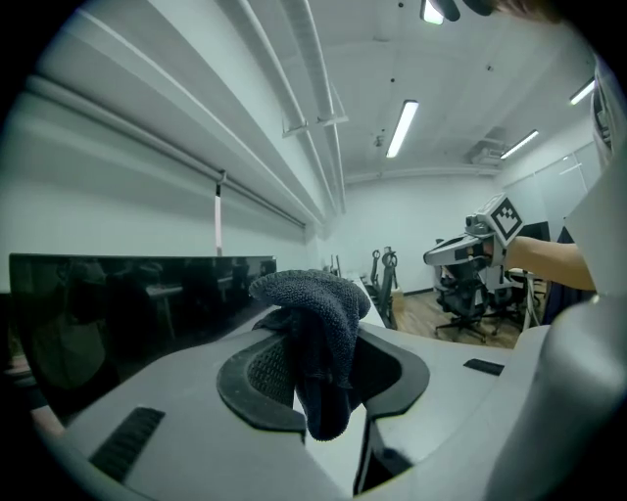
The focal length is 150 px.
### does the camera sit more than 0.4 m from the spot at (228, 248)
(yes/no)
Yes

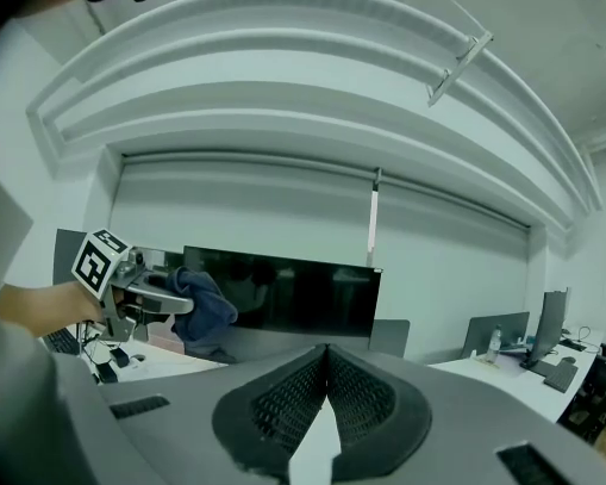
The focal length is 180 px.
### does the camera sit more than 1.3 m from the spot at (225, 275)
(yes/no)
No

